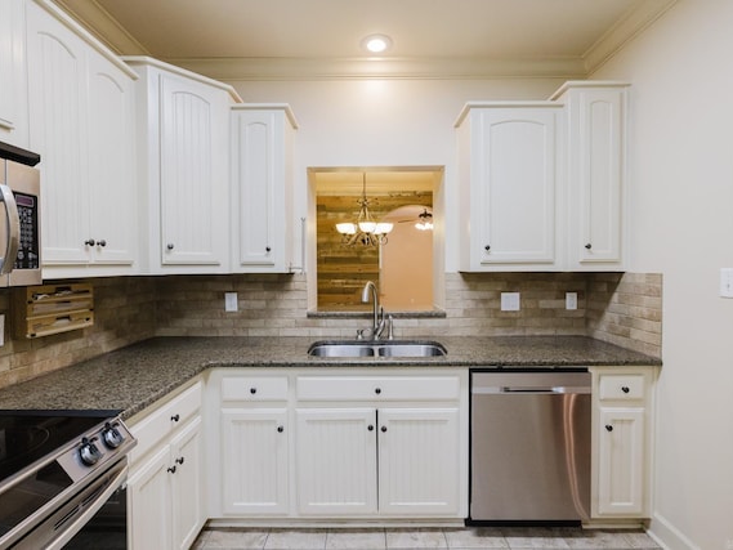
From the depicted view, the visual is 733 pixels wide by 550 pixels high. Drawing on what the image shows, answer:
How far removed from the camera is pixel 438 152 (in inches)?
102

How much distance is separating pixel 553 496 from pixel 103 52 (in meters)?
2.95

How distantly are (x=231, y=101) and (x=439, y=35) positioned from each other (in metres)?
1.26

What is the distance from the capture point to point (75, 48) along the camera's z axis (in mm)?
1549

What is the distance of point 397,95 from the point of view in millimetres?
2586

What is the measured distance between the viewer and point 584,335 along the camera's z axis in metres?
2.60

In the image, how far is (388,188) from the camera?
511 centimetres

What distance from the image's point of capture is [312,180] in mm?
2747

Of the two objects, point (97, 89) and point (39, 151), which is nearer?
point (39, 151)

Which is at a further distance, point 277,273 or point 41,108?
point 277,273

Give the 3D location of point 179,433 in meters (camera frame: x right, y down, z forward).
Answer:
(-0.82, 0.69, 1.73)

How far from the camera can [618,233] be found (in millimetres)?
2199

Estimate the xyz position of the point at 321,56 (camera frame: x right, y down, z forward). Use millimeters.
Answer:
(-285, -1384, 2493)

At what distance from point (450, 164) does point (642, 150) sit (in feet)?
3.43

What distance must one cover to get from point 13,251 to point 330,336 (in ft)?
5.72

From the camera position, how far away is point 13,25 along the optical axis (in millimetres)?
1260

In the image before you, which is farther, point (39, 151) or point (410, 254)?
point (410, 254)

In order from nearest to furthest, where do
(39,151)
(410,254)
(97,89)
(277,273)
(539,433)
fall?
(39,151) → (97,89) → (539,433) → (277,273) → (410,254)

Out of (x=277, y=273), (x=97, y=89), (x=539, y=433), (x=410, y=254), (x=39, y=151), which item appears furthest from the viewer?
(x=410, y=254)

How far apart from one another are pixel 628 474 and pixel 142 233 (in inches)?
107

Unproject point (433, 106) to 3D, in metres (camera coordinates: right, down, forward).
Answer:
(0.44, -1.11, 2.59)

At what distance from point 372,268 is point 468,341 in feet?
9.68

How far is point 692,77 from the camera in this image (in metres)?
1.77
